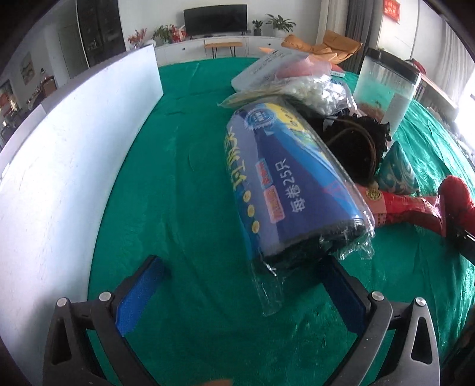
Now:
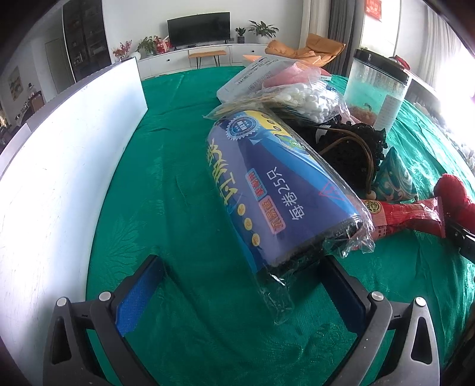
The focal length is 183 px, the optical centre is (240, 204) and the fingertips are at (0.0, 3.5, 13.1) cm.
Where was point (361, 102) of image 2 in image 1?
[371, 99]
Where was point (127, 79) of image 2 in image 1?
[144, 65]
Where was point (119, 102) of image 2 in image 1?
[135, 87]
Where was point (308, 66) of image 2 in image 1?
[320, 61]
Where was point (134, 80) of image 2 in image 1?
[151, 66]
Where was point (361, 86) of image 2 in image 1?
[371, 83]
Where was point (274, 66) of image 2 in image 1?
[287, 58]
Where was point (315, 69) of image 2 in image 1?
[326, 64]
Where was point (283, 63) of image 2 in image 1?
[296, 57]
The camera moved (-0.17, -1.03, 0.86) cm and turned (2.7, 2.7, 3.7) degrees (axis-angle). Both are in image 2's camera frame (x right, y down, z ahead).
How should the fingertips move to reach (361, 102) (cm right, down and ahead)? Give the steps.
Same point in image 1: (371, 99)
Lens distortion: too large to triangulate
Estimated depth: about 17.1 cm
Right of the camera: about 15.7 cm
Down from the camera: about -13.2 cm
Offset = (right, down, depth) - fingertips = (15.7, -13.2, 17.1) - (0.0, 3.5, 13.1) = (15.7, -16.7, 4.0) cm
Would closing now pinch that exact spot? no
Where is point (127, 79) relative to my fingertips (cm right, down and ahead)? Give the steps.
Same point in image 1: (144, 65)
Lens distortion: too large to triangulate
Estimated depth: about 15.9 cm
Right of the camera: about -14.4 cm
Down from the camera: about -15.9 cm
Offset = (right, down, depth) - fingertips = (-14.4, -15.9, 15.9) - (0.0, 3.5, 13.1) = (-14.4, -19.4, 2.8) cm
Would closing now pinch that exact spot? no
